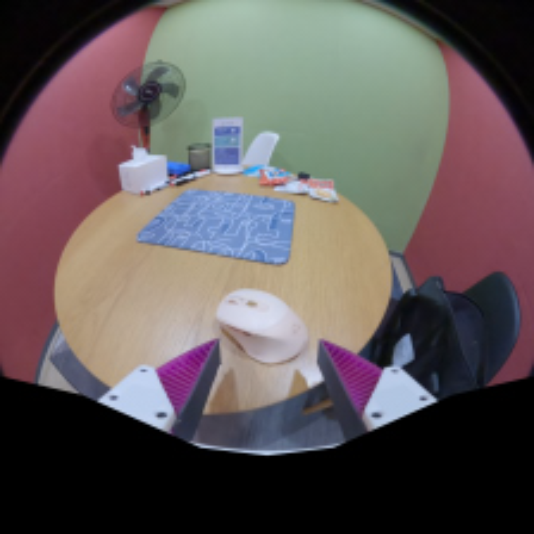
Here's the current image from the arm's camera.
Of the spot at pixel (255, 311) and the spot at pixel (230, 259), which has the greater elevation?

the spot at pixel (255, 311)

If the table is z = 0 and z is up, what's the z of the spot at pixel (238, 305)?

about 34 mm

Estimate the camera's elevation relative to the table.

about 223 mm

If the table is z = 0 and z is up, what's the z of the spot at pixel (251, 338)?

about 25 mm

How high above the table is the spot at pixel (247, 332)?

about 32 mm

